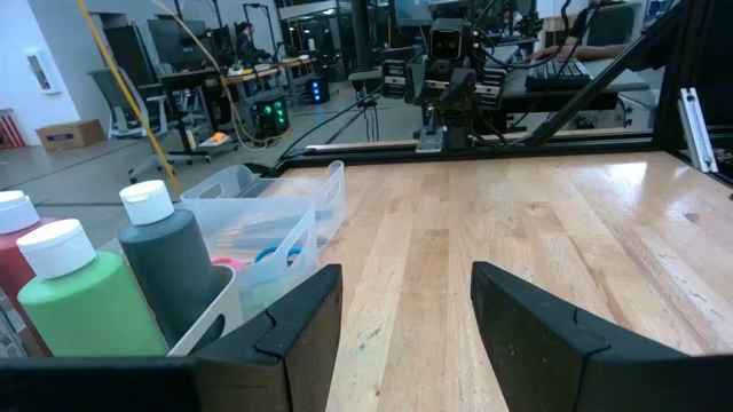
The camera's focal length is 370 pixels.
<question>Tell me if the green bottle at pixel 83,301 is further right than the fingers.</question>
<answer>No</answer>
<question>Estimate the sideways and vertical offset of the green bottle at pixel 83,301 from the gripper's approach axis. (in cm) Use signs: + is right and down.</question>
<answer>-16.0, 5.5</answer>
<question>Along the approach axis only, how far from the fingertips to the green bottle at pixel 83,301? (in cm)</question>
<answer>6.7</answer>
